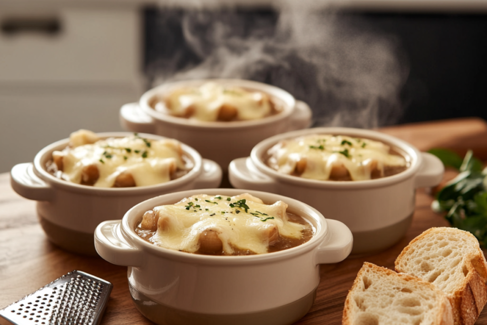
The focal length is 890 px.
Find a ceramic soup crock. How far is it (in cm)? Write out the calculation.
Position in the image: (348, 198)
Opposite edges: (229, 168), (435, 184)
Apparent span = √((435 − 229)² + (184 − 168)²) = 207 px
Real span ≈ 15.8 cm
Distance = focal length × real span / apparent span = 890 × 15.8 / 207 = 67.9 cm
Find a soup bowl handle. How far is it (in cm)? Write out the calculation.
Position in the image: (249, 176)
Opposite edges: (228, 166), (274, 189)
Apparent span = √((274 − 228)² + (189 − 166)²) = 51 px
Real span ≈ 4.0 cm
Distance = focal length × real span / apparent span = 890 × 4.0 / 51 = 69.8 cm
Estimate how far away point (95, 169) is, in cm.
66.6
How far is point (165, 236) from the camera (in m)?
0.572
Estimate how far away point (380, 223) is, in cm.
68.1
